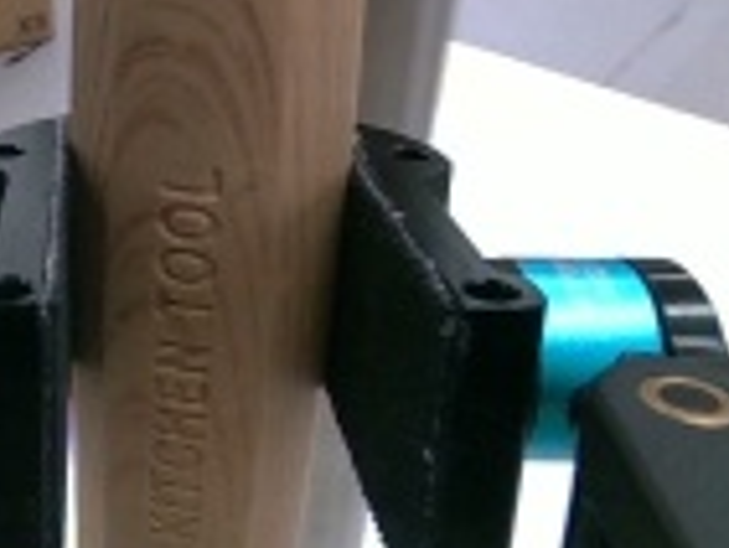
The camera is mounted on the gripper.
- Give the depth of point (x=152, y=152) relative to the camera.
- That's 3.6 inches.
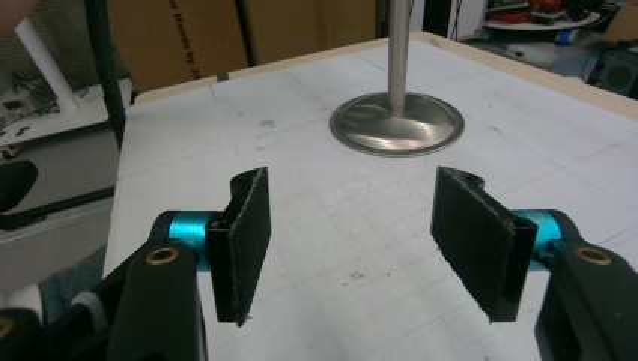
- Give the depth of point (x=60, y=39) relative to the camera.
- That's 81.4 inches.
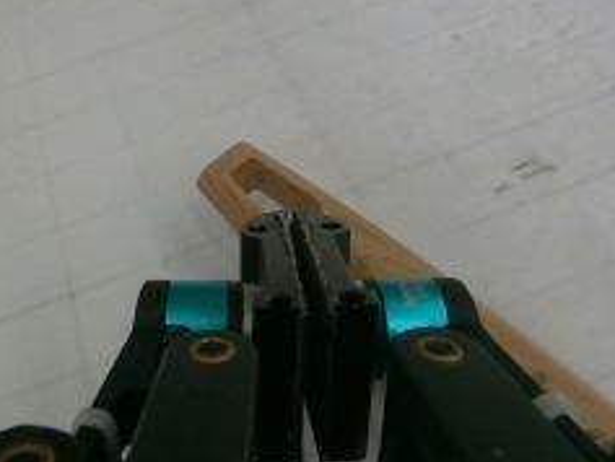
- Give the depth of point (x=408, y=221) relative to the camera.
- That's 5.2 inches.
